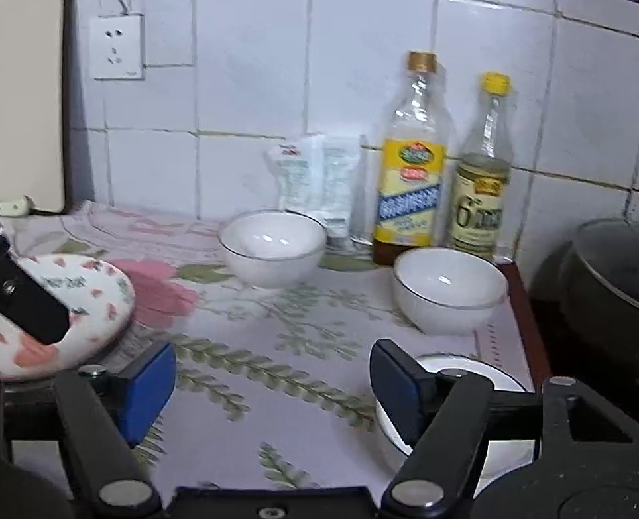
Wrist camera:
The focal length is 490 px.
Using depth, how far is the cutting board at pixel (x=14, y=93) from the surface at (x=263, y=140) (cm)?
Approx. 40.4 cm
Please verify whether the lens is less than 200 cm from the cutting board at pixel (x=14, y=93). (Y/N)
Y
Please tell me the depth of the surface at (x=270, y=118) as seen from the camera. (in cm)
Approx. 62.6 cm
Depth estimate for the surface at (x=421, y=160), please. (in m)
Approx. 0.555 m
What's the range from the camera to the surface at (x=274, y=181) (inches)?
Approx. 26.2 in
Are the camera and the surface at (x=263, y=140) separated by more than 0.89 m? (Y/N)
N
